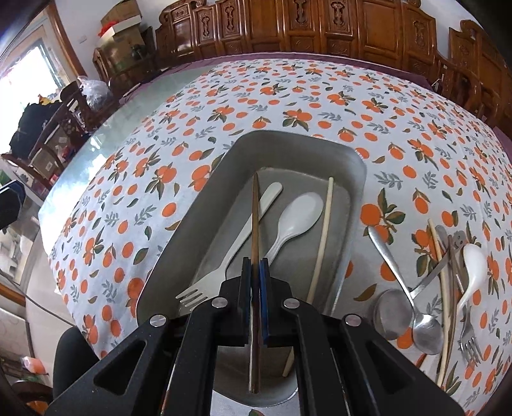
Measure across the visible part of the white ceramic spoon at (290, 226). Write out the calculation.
True size ≈ 2.4 cm
Opposite edges: (280, 215), (298, 235)
Size in pixels = √((298 - 280)² + (235 - 215)²) = 27 px
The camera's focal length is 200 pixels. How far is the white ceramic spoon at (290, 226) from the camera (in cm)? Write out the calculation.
Depth = focal length × true size / size in pixels = 200 × 2.4 / 27 = 17.8 cm
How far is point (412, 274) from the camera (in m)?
0.14
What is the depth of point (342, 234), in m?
0.17
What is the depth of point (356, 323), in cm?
6.3
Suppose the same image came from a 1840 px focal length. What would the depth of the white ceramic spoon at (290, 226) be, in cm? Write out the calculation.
Depth = focal length × true size / size in pixels = 1840 × 2.4 / 27 = 163.6 cm
